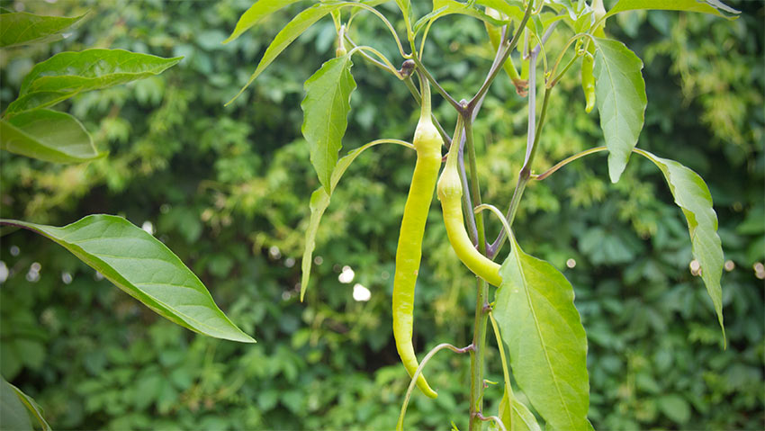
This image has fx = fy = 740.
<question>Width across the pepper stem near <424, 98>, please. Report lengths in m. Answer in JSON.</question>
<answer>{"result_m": 0.004}</answer>
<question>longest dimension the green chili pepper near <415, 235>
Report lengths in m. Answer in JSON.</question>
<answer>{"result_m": 0.143}</answer>
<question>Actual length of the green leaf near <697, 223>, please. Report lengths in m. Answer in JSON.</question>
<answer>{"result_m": 0.093}</answer>
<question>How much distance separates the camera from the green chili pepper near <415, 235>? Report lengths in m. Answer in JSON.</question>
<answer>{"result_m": 0.348}</answer>
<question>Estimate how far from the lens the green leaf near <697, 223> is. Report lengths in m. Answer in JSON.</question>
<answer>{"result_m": 0.363}</answer>
